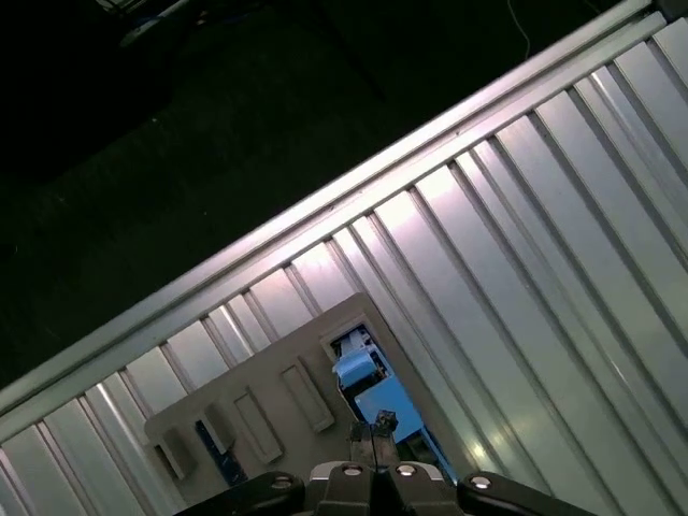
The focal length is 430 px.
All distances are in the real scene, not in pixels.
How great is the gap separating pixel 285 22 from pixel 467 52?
1.679ft

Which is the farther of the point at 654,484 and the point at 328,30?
the point at 328,30

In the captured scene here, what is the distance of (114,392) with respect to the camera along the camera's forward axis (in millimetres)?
343

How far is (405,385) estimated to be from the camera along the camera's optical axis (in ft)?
1.096

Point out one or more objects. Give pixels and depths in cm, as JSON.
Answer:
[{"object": "blue carrier", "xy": [361, 371], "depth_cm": 18.3}, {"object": "holder", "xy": [269, 404], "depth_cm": 33.2}]

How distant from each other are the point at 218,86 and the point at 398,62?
1.642 ft

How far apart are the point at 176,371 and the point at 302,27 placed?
3.683 feet

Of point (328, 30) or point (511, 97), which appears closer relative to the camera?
point (511, 97)

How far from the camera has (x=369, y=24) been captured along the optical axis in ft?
3.856

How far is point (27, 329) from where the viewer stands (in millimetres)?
1151

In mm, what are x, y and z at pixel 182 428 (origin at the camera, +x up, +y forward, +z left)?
(-129, 331, 125)

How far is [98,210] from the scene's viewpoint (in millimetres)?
1162

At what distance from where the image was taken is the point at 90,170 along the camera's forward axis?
1166mm

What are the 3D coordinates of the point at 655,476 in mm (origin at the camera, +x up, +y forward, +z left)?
(-171, 339, -251)

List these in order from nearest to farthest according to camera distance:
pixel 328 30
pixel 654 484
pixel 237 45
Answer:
pixel 654 484, pixel 328 30, pixel 237 45

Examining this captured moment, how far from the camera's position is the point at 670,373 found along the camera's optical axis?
341mm

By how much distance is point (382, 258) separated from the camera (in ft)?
1.144

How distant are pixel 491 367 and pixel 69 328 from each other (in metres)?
1.183
